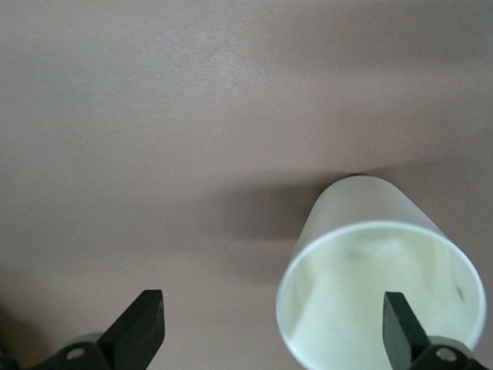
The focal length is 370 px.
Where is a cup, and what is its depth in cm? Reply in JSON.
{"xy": [367, 244], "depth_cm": 22.0}
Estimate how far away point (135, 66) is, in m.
0.200
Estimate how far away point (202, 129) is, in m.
0.208
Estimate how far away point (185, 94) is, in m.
0.203
